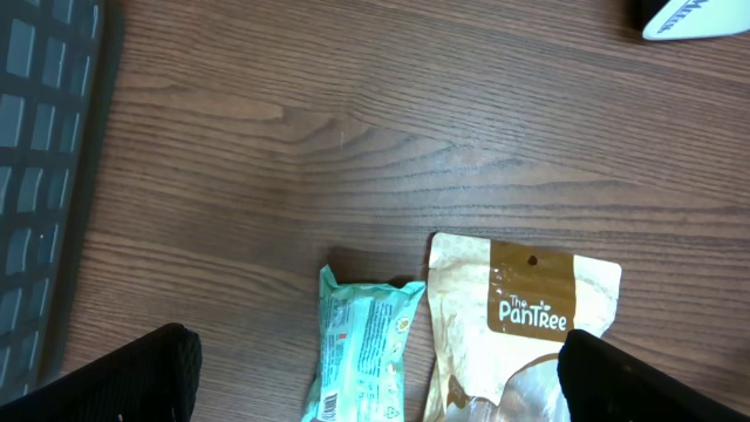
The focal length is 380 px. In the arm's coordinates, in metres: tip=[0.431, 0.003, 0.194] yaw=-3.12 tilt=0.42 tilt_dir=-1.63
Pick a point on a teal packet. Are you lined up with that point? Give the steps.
Teal packet: pixel (366, 311)
Going straight down, the gripper lands at: (366, 245)
Offset right in the picture: about 0.000 m
Offset up in the picture: about -0.042 m
Picture right, in the arm's axes = (cos(yaw), sin(yaw)) = (cos(-3.12), sin(-3.12)) = (-1.000, -0.022)
Picture up, in the arm's axes = (-sin(yaw), cos(yaw)) = (0.022, -1.000)
Move = offset right * picture right + offset up * picture up = 0.000 * (-1.000, -0.022) + (-0.042) * (0.022, -1.000) = (-0.001, 0.042) m
New position = tip + move = (0.431, 0.003) + (-0.001, 0.042) = (0.430, 0.045) m
Length of the move = sqrt((-0.001)^2 + 0.042^2) = 0.042 m
Lined up (within 0.02 m)? 0.042 >= 0.02, so no
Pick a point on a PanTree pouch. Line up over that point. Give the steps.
PanTree pouch: pixel (513, 293)
Going straight down, the gripper lands at: (366, 245)
Offset right in the picture: about 0.106 m
Offset up in the picture: about -0.031 m
Picture right, in the arm's axes = (cos(yaw), sin(yaw)) = (cos(-3.12), sin(-3.12)) = (-1.000, -0.022)
Picture up, in the arm's axes = (-sin(yaw), cos(yaw)) = (0.022, -1.000)
Move = offset right * picture right + offset up * picture up = 0.106 * (-1.000, -0.022) + (-0.031) * (0.022, -1.000) = (-0.107, 0.029) m
New position = tip + move = (0.431, 0.003) + (-0.107, 0.029) = (0.324, 0.032) m
Length of the move = sqrt((-0.107)^2 + 0.029^2) = 0.111 m
Lined up before moving (within 0.02 m)? 0.111 >= 0.02, so no
